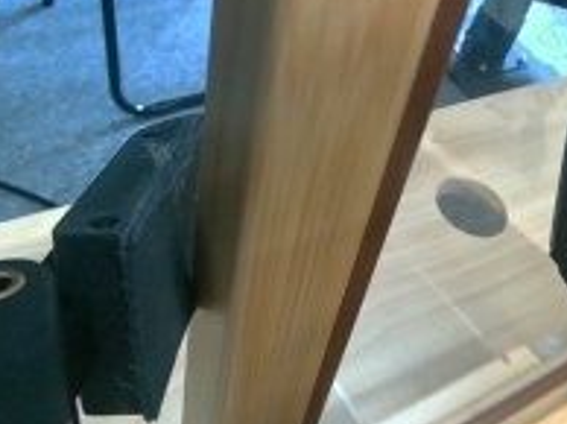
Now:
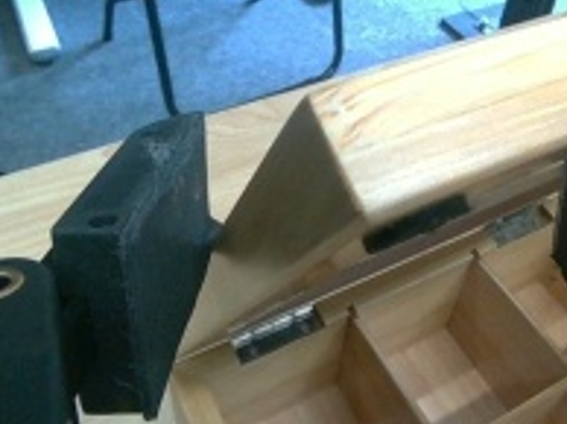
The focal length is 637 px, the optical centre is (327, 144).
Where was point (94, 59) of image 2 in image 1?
[31, 25]
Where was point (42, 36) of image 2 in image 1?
out of view
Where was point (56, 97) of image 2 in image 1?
out of view
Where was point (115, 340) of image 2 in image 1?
on the gripper
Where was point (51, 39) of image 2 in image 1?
out of view
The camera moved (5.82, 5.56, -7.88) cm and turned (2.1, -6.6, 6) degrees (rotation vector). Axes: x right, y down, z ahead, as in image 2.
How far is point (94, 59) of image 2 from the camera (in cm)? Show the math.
Match in image 1: (31, 25)
Lens distortion: small
With the camera's turn undone = (31, 25) rotated by (-2.1, 6.6, -6) degrees = (108, 80)
Disparity in y = 80 - 59 = 21 px
Pixels from centre = 80 - 144 = -64 px
Depth = (focal length × move down - pixels from centre × move ahead) / disparity = (637 × 5.56 - (-64) × (-7.88)) / 21 = (3541.72 - 504.32) / 21 = 3037.4 / 21 = 144.6 cm
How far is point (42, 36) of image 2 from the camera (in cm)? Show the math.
Match in image 1: out of view, so can't triangulate
Depth by eye ≈ 144.9 cm
